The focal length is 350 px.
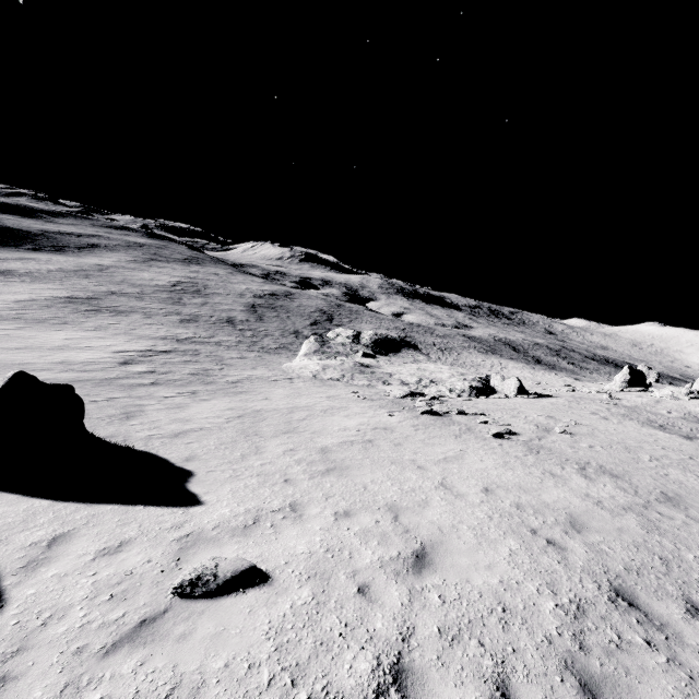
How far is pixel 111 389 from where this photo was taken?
1794 cm

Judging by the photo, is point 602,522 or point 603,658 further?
point 602,522

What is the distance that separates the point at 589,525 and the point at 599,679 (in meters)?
4.28

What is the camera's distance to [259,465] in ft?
32.4

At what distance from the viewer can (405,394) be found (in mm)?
25828

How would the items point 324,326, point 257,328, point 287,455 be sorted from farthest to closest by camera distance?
point 324,326 > point 257,328 > point 287,455

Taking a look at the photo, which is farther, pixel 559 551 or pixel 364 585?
pixel 559 551

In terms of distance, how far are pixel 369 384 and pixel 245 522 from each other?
2608 cm

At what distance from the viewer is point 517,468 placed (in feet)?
36.8

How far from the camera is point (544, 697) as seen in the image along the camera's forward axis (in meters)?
3.81

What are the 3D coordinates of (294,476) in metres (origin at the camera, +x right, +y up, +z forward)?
(-1.47, -3.39, 9.30)

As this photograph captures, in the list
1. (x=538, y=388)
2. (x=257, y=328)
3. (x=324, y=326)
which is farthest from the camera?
(x=324, y=326)

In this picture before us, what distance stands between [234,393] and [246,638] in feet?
55.6

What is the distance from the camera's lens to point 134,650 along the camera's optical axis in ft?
13.1

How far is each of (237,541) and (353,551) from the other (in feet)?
6.78

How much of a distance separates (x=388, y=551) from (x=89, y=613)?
14.4ft

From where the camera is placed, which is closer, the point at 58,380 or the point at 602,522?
the point at 602,522

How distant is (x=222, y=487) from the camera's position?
27.4 feet

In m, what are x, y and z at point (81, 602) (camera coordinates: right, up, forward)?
(-3.55, -3.35, 4.63)

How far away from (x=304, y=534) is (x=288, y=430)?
286 inches

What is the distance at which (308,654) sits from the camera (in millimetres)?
4047

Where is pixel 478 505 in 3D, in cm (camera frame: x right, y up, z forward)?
(308, -370, 830)

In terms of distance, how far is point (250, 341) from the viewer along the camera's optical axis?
5038cm
